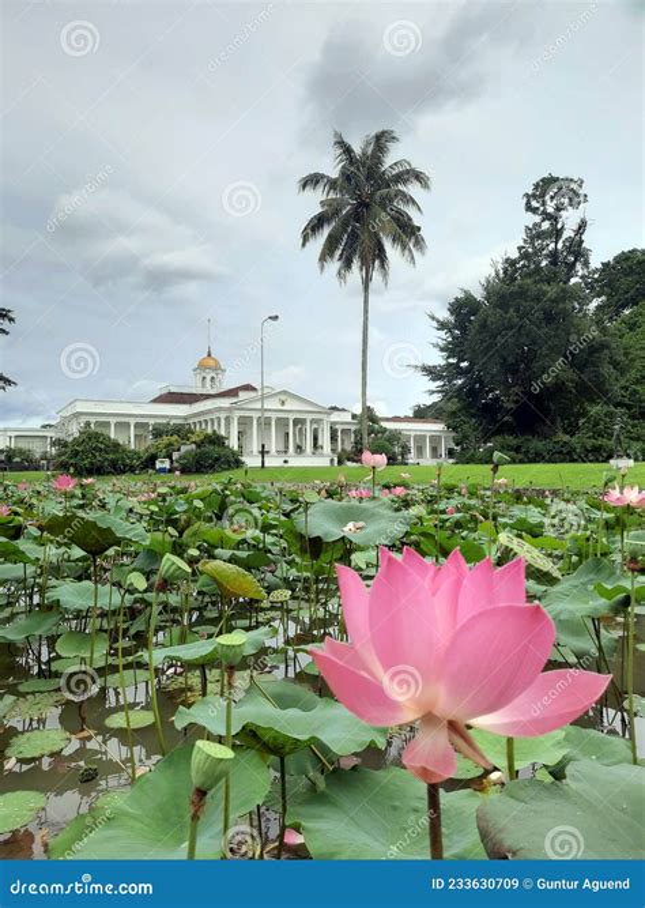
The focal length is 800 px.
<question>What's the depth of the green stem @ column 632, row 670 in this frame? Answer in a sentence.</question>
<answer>The green stem @ column 632, row 670 is at a depth of 97.0 centimetres.</answer>
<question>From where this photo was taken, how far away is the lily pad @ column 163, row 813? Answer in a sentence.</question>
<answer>The lily pad @ column 163, row 813 has a depth from the camera of 84.7 centimetres.</answer>
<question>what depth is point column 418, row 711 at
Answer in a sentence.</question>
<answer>Point column 418, row 711 has a depth from the camera of 76.8 centimetres.</answer>
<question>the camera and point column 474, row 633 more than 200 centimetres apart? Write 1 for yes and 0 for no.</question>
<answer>0</answer>
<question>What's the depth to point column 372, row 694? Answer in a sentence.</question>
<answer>The estimated depth of point column 372, row 694 from the camera is 76.4 centimetres.</answer>
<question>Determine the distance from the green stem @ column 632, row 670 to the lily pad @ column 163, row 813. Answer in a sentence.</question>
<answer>The Euclidean distance from the green stem @ column 632, row 670 to the lily pad @ column 163, row 813 measures 57.0 centimetres.</answer>
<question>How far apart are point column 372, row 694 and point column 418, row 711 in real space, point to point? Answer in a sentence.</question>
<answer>Point column 372, row 694 and point column 418, row 711 are 4.8 centimetres apart.</answer>
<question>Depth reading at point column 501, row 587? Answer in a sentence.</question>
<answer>The range from the camera to point column 501, row 587 is 77.5 centimetres.</answer>
